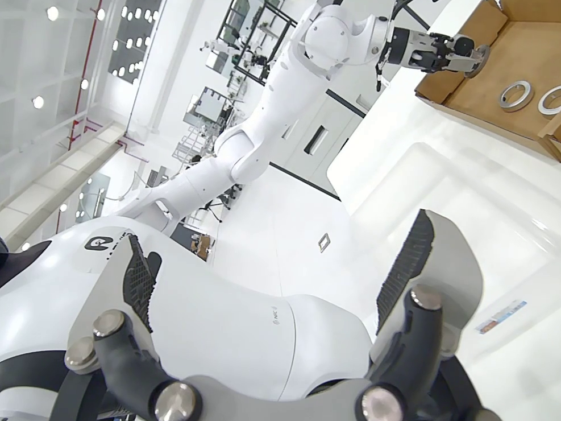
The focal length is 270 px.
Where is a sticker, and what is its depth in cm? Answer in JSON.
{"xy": [506, 312], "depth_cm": 33.2}
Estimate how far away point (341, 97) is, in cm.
97.4
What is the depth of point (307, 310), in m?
0.527
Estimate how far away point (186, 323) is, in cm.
39.1
